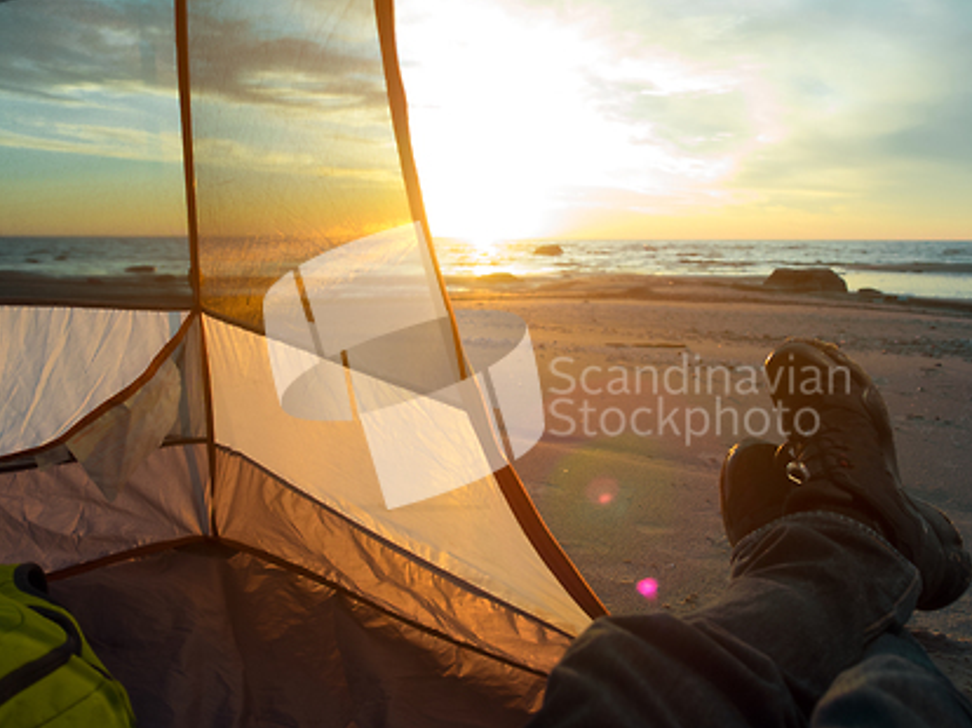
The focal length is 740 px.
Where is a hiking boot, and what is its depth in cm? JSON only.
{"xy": [858, 463], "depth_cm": 63.0}
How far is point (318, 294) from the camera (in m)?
0.681
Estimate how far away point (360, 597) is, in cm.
74.4
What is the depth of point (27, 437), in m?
0.738
